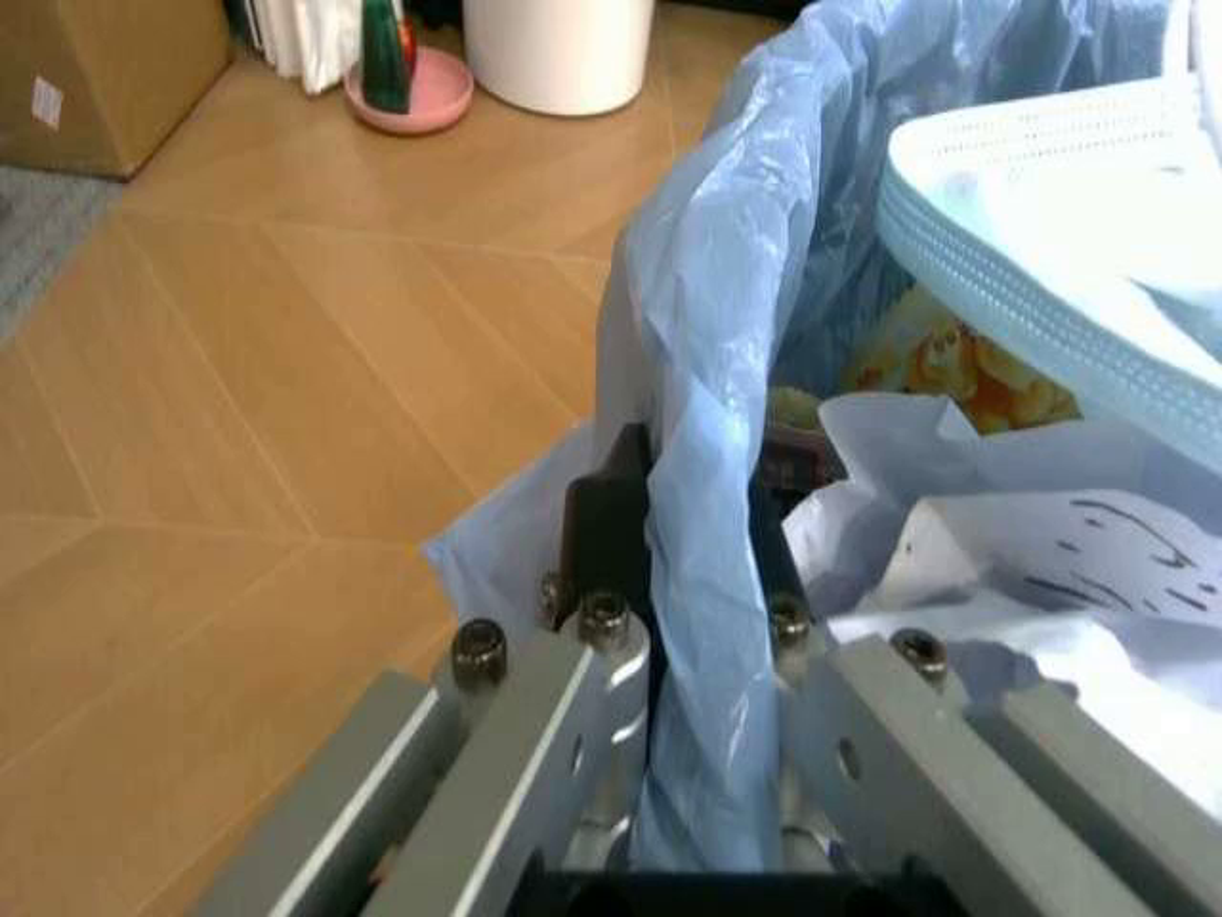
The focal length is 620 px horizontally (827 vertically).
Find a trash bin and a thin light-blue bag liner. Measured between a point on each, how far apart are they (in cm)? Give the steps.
Trash bin: pixel (548, 56), depth ≈ 101.9 cm
Thin light-blue bag liner: pixel (753, 272), depth ≈ 9.8 cm
Gap in the image plane ≈ 49.3 cm
Depth gap = 101.9 − 9.8 = 92.1 cm
Distance = √(gap in the image plane² + depth gap²) = √(49.3² + 92.1²) = 104.5 cm
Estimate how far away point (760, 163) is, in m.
0.110
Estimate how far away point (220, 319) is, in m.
0.734
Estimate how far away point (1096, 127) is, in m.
0.120
